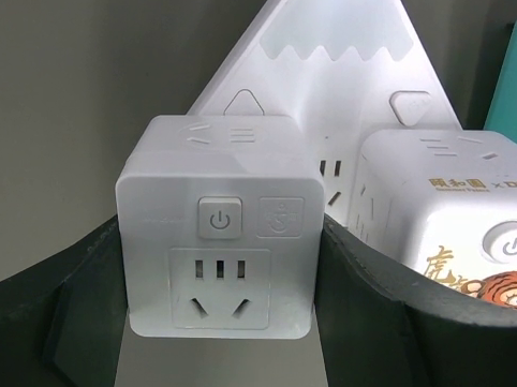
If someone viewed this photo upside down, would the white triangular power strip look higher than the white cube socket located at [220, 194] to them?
no
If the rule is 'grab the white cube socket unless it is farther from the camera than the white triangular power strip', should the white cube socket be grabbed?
yes
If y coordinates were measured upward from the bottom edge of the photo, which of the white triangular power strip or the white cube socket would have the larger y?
the white triangular power strip
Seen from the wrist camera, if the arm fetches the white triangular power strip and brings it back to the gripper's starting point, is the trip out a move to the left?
no
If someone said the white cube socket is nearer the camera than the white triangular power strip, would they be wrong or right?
right
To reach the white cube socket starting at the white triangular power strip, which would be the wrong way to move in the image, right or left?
right
